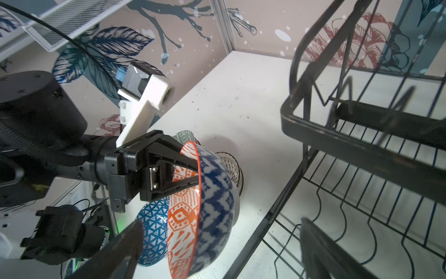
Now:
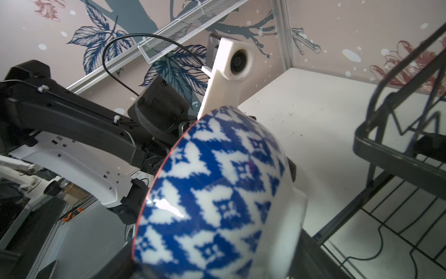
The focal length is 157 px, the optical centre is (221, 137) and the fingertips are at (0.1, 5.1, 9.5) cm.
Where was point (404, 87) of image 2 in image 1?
[320, 57]
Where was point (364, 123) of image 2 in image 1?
[287, 98]
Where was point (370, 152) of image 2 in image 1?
[297, 131]
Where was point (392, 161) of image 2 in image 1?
[317, 137]
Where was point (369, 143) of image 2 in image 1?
[293, 120]
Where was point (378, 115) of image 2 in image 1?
[300, 87]
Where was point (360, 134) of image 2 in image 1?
[285, 111]
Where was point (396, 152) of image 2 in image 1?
[318, 126]
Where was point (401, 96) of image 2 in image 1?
[319, 66]
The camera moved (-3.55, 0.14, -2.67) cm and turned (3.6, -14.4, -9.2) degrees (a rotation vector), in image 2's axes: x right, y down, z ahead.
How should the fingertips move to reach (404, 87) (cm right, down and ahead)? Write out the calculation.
In image 1: (320, 57)
Lens distortion: small, but non-square pixels can throw off triangulation
Depth by eye ≈ 13.2 cm
Right of the camera ≈ 15.5 cm
Down from the camera ≈ -4.0 cm
From the fingertips = (right, down, depth) − fingertips = (15.5, -4.0, 13.2) − (0.1, 5.1, 9.5) = (15.4, -9.1, 3.7) cm
Between the fingers? no
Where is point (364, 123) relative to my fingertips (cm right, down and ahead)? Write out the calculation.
In image 1: (287, 98)
Lens distortion: small
With the camera's turn undone = (287, 98) rotated by (-3.6, 14.4, 9.2) degrees = (345, 119)
Parallax in x = 345 − 364 = -19 px
Pixels from centre = 345 − 221 = 124 px
Depth = (focal length × move right − pixels from centre × move ahead) / parallax = (157 × (-3.55) − 124 × (-2.67)) / (-19) = (-557.35 − (-331.08)) / (-19) = -226.27 / (-19) = 11.9 cm
Right of the camera = (x − centre x) × depth / focal length = (364 − 221) × 11.9 / 157 = 10.8 cm
Down from the camera = (y − centre y) × depth / focal length = (123 − 137) × 11.9 / 157 = -1.1 cm
From the fingertips = (right, down, depth) − fingertips = (10.8, -1.1, 11.9) − (0.1, 5.1, 9.5) = (10.7, -6.2, 2.4) cm
Between the fingers? no
